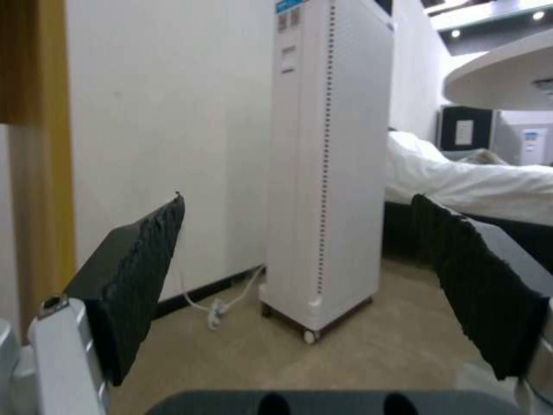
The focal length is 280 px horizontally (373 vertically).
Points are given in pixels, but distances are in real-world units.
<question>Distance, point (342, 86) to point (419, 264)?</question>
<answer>Close to 53.6 in.</answer>
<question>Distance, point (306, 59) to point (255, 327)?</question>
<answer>Close to 32.3 in.</answer>
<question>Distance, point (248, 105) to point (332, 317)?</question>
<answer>Close to 35.4 in.</answer>
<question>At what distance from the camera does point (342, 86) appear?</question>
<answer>40.7 in or so.</answer>
